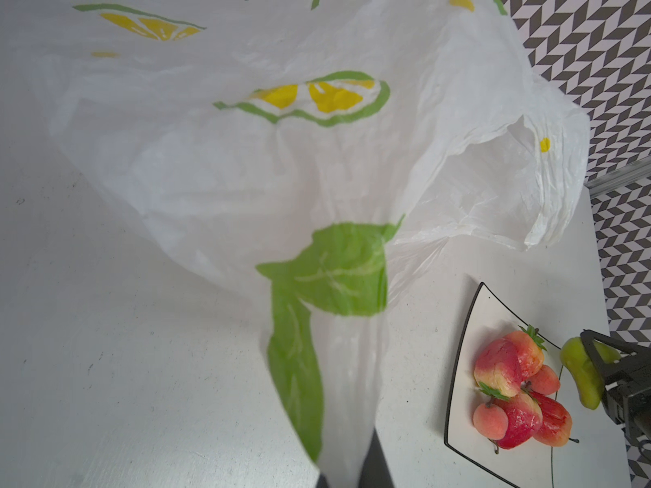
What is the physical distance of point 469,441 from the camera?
33.4cm

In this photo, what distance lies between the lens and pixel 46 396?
201 millimetres

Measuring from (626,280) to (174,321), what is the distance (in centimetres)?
91.1

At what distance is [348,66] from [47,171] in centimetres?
27.2

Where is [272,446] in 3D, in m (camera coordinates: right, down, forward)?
(-0.050, 0.179, 0.249)

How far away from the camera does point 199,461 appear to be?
0.225 meters

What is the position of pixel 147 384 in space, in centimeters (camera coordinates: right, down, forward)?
(-14.7, 11.0, 22.5)

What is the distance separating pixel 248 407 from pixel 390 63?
0.271 metres

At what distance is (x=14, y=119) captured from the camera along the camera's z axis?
0.242 m

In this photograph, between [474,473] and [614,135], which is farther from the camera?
[614,135]

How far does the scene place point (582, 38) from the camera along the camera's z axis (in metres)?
0.450

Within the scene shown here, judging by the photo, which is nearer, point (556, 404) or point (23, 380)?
point (23, 380)

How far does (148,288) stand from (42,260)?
2.93 inches

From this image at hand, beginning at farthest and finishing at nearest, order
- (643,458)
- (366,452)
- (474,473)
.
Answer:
(643,458) > (474,473) > (366,452)

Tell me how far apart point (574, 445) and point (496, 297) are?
10.97 inches

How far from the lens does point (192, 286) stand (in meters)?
0.260

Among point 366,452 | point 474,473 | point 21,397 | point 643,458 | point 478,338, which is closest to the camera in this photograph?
point 366,452

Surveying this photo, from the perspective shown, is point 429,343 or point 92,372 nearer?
point 92,372

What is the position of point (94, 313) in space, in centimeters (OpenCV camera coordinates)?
(-18.7, 5.4, 22.5)

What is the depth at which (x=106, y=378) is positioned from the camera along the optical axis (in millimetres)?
216

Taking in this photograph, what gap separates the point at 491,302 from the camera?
0.428 meters

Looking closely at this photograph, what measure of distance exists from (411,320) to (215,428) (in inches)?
9.89

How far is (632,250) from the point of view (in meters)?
0.611
